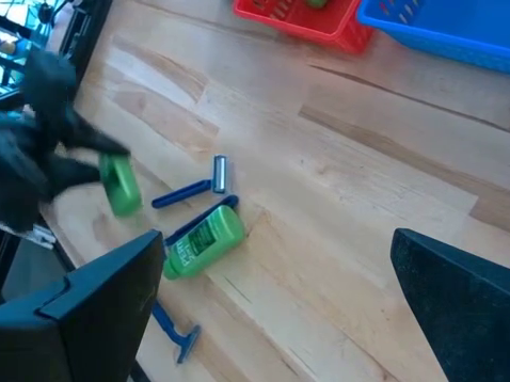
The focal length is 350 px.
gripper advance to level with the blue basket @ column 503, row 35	5.9 in
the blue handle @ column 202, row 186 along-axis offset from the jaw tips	9.3 in
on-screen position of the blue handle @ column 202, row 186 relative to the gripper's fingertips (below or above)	above
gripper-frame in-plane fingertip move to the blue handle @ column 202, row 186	left: 2.5 in / down: 2.5 in
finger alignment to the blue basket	right: 6.0 in / up: 2.8 in
